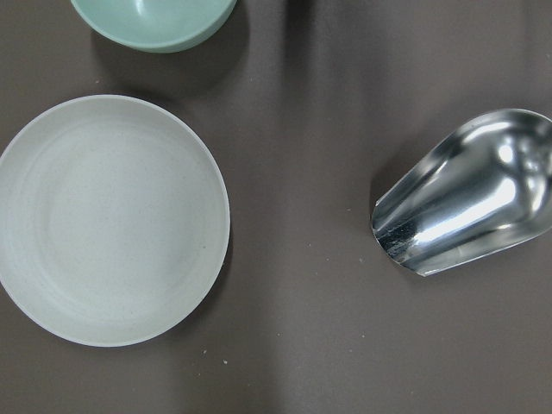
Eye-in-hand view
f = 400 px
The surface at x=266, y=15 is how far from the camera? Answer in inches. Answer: 13.1
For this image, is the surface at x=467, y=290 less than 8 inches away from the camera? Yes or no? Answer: no
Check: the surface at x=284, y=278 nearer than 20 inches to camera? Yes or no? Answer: yes
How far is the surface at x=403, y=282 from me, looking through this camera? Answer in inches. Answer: 13.1
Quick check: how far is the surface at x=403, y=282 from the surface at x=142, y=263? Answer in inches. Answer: 8.7
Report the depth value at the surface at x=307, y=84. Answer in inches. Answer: 13.1
